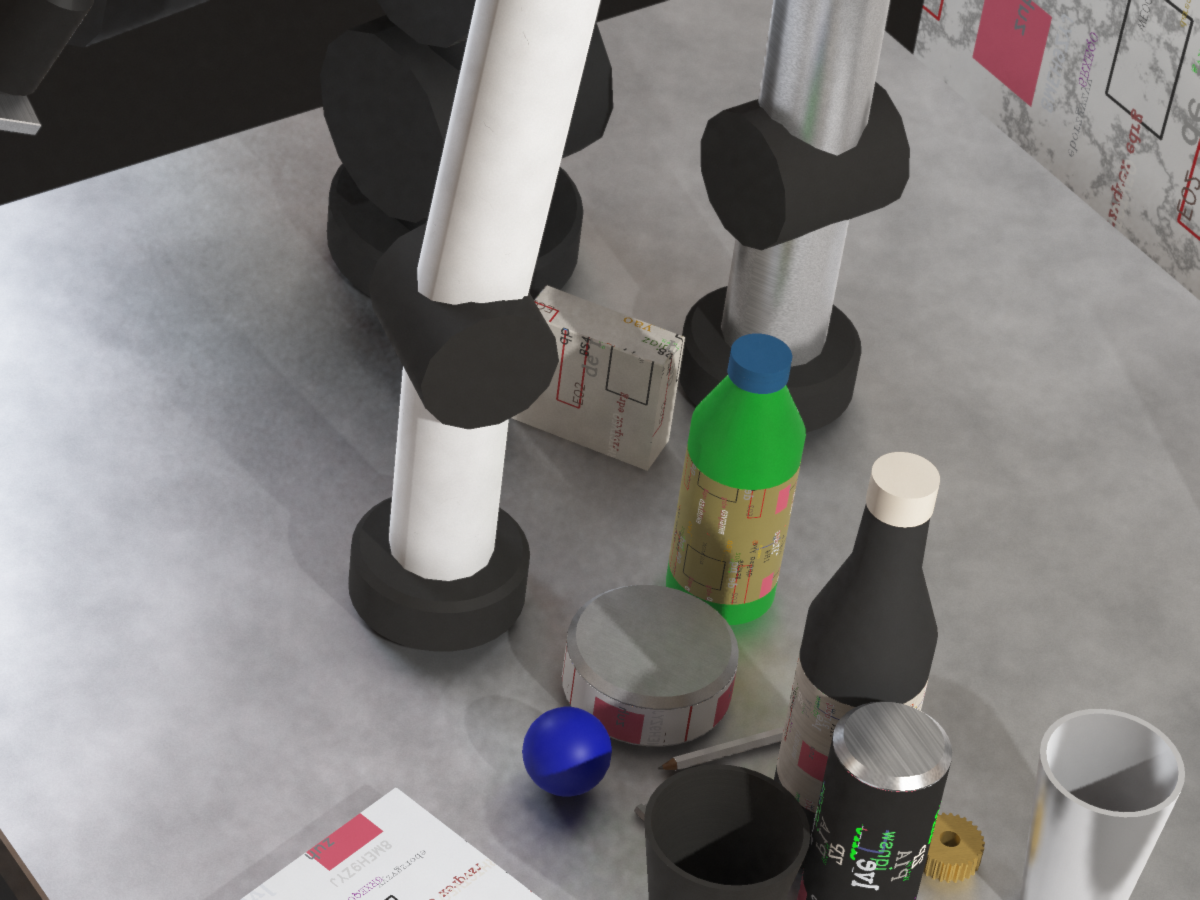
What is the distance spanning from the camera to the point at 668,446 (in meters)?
1.791

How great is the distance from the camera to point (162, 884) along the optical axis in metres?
1.530

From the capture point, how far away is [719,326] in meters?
1.816

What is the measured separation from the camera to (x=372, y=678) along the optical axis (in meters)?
1.641

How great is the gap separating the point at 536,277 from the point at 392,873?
433 millimetres

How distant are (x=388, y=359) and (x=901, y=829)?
1.599ft

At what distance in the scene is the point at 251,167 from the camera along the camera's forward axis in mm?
1935

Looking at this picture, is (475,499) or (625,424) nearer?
(475,499)

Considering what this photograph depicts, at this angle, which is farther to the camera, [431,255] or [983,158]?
[983,158]

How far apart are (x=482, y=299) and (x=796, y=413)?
0.624 ft

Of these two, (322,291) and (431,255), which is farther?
(322,291)

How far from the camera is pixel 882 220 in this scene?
1.959 metres

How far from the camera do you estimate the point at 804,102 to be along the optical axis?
1.680 metres

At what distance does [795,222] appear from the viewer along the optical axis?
1704 mm

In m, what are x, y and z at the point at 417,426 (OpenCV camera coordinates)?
(-0.087, -0.011, 1.587)

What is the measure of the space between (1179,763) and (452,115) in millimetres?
441

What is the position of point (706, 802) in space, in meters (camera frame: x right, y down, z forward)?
(0.049, 0.162, 1.526)
